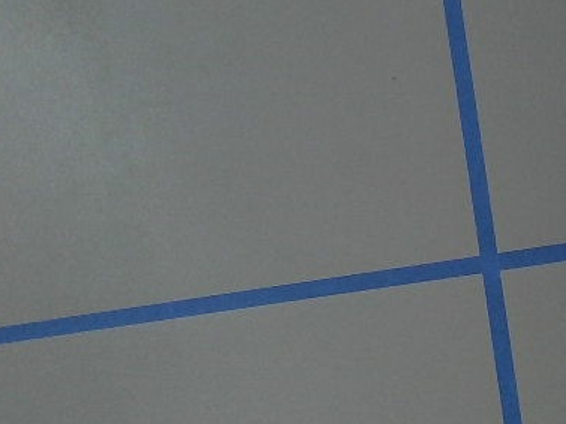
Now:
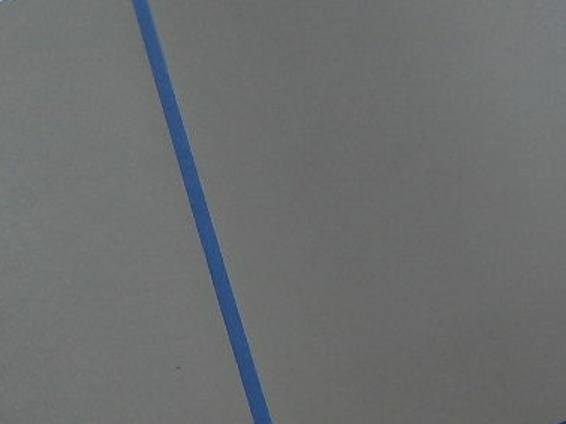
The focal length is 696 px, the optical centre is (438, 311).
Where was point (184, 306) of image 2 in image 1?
[410, 17]
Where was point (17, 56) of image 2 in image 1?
out of view
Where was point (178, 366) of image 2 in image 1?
[396, 79]
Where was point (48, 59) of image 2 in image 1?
out of view
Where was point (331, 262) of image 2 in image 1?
out of view
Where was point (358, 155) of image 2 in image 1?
out of view
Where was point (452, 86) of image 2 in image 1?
out of view
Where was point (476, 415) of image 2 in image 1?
out of view
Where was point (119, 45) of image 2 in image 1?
out of view
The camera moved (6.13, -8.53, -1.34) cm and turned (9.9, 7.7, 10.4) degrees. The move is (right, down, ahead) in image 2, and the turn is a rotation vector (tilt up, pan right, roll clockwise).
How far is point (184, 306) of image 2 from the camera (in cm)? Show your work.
Same point in image 1: (410, 17)
Lens distortion: small
With the camera's turn undone = (410, 17) rotated by (-9.9, -7.7, -10.4) degrees = (279, 163)
Parallax in y = 163 - 306 = -143 px
Pixels from centre = 163 - 311 = -148 px
Depth = (focal length * move down - pixels from centre * move ahead) / parallax = (696 * (-8.53) - (-148) * (-1.34)) / (-143) = (-5936.88 - 198.32) / (-143) = -6135.2 / (-143) = 42.9 cm
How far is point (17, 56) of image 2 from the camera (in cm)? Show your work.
Same point in image 1: out of view, so can't triangulate
Depth ~ 46.4 cm
